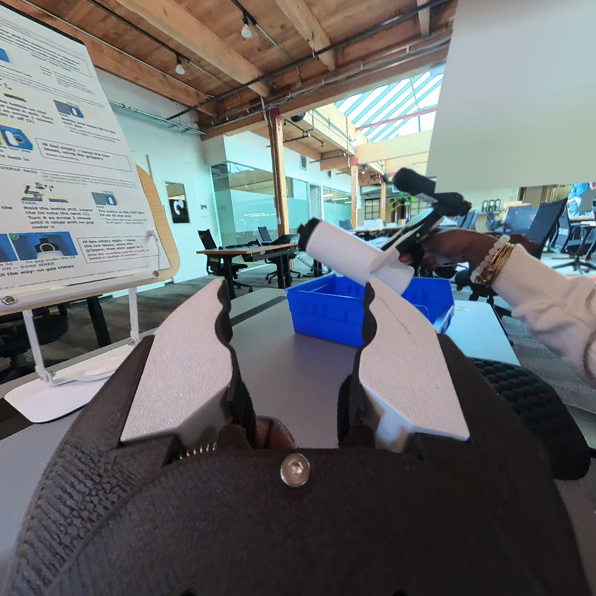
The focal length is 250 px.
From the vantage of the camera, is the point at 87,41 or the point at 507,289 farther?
the point at 87,41

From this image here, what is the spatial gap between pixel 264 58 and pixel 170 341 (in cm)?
526.3

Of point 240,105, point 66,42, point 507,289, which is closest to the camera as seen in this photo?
point 507,289

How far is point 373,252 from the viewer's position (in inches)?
16.80

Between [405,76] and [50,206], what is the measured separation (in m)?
4.695

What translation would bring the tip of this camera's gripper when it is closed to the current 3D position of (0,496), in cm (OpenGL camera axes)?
(-27.7, -19.5, -9.0)

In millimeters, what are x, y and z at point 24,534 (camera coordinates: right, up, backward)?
(-49, -42, -45)

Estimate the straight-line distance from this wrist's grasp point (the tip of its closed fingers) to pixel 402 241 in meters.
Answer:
0.307

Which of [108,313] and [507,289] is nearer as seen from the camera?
[507,289]

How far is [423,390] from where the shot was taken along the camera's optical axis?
2.72 inches

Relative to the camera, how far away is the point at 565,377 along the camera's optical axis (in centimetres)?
146.4

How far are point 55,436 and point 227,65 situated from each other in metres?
4.777

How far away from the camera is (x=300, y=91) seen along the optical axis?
4031 millimetres

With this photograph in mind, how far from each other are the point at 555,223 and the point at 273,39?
413.0 cm

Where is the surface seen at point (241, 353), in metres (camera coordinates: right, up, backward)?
(-0.110, -0.107, -0.482)

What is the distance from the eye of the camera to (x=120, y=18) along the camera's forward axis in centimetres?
295.2

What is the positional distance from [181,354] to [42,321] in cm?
208.5

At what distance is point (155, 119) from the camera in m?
4.311

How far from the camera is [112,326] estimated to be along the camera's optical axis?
285.2cm

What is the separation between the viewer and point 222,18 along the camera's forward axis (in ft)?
10.114

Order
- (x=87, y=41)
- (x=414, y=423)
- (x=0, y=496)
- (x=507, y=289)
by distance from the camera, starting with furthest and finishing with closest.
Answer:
(x=87, y=41) > (x=507, y=289) > (x=0, y=496) > (x=414, y=423)

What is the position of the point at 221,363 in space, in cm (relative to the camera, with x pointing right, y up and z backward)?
(-2.4, -2.0, -7.8)

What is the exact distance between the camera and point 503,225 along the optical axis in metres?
4.886

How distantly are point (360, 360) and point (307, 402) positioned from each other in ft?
0.921

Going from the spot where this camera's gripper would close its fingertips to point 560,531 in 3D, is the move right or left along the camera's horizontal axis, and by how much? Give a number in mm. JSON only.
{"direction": "right", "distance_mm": 47}

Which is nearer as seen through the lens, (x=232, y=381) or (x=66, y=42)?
(x=232, y=381)

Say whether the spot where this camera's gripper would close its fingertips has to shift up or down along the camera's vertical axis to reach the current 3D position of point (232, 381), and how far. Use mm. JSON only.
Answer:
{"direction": "down", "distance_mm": 34}
